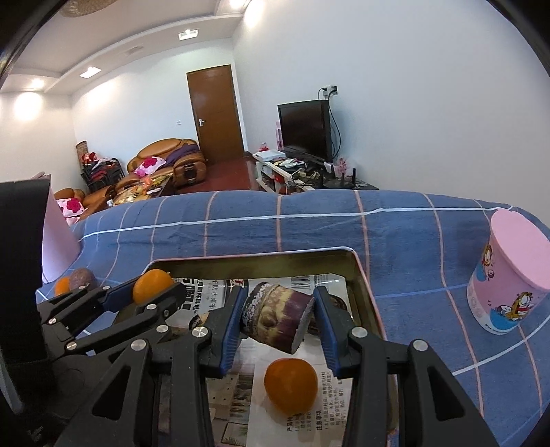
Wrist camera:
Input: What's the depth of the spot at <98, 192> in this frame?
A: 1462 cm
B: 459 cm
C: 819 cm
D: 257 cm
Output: D
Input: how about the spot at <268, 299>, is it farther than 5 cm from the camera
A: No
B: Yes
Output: B
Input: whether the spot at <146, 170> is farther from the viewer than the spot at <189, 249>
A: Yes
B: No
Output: A
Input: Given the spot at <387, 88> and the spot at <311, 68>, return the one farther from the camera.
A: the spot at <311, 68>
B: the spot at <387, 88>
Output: A
